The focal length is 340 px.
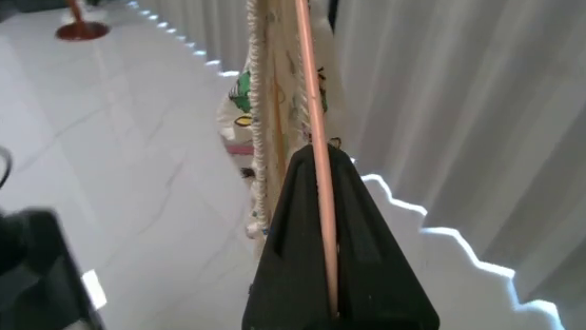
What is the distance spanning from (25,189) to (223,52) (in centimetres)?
135.4

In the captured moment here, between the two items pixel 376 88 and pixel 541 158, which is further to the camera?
pixel 376 88

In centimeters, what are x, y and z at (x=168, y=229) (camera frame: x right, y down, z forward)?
(-50.6, 26.1, 137.2)

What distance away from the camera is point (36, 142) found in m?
1.717

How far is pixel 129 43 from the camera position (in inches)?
100.17

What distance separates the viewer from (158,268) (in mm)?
1239

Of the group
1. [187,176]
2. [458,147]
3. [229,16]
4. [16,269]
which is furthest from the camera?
[229,16]

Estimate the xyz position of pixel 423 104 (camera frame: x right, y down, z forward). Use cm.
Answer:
(47.7, -22.0, 125.5)

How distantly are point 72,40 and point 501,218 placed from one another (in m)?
3.010

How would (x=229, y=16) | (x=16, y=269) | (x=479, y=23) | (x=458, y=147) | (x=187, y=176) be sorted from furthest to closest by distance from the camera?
(x=229, y=16) > (x=187, y=176) > (x=458, y=147) > (x=479, y=23) > (x=16, y=269)

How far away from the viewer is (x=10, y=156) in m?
1.631

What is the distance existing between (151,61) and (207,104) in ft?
2.294

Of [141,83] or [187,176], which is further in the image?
[141,83]

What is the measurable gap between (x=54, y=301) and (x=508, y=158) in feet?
3.984

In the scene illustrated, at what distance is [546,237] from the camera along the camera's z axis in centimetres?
110.3

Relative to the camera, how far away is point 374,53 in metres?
1.335

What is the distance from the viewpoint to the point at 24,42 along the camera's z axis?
2.519 meters

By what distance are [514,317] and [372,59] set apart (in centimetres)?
106.8

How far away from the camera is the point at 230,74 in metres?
2.244

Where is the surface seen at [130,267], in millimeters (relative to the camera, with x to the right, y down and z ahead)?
(-598, 376, 1237)

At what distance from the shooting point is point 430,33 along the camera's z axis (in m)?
1.130

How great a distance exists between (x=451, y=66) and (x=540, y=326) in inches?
36.69
